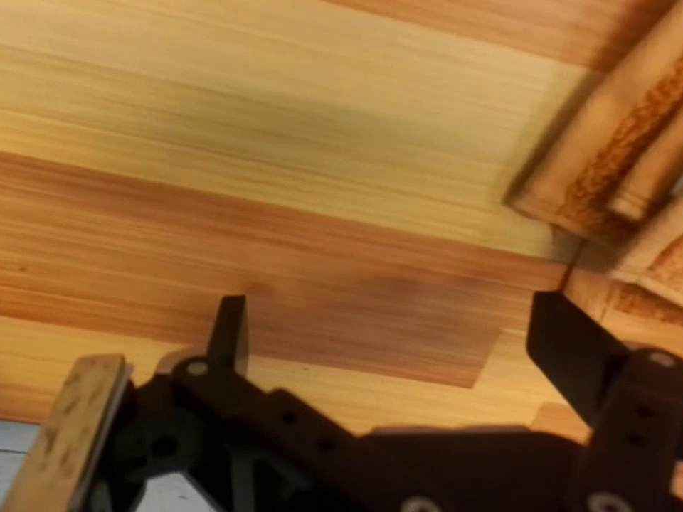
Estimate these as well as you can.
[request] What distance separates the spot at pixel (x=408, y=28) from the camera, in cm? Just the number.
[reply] 14.0
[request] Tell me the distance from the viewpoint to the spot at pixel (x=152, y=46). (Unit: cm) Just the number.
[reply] 13.5
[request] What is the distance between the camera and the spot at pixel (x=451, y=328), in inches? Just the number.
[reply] 7.3
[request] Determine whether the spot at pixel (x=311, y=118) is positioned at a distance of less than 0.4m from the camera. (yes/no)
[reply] Yes
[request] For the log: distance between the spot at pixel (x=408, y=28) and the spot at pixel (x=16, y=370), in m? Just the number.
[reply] 0.171
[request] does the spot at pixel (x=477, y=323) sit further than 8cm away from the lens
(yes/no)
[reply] Yes
